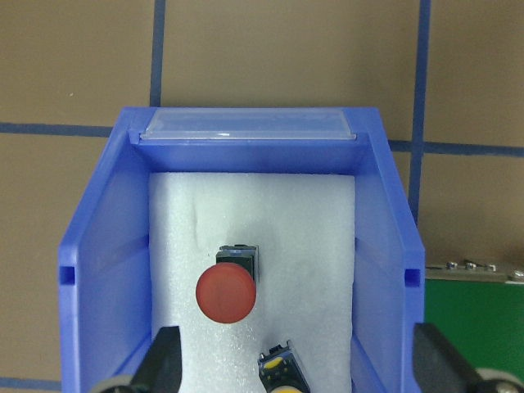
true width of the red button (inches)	1.5
